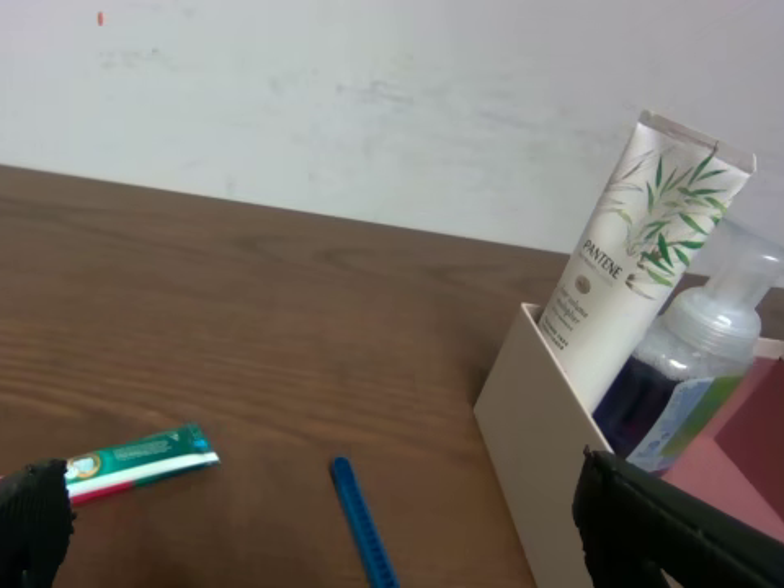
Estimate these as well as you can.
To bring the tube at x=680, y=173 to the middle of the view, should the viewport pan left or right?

right

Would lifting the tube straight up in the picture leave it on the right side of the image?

yes

